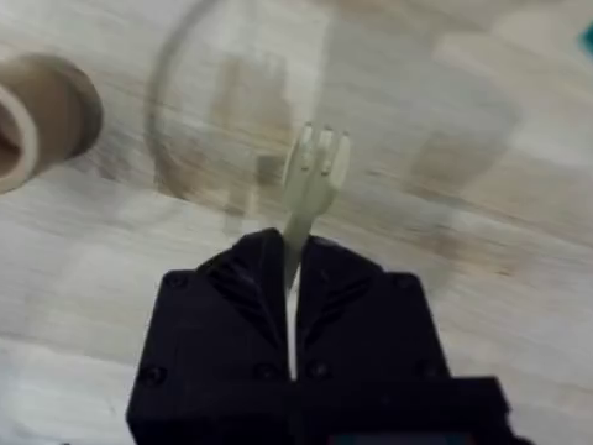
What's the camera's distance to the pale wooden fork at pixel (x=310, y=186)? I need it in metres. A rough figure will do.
around 0.19 m

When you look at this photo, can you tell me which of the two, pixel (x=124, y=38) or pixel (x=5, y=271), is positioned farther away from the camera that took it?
pixel (x=5, y=271)

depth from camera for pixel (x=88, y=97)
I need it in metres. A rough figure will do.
around 0.25 m

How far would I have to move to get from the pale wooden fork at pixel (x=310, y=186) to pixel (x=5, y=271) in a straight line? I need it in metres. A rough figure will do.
around 0.22 m

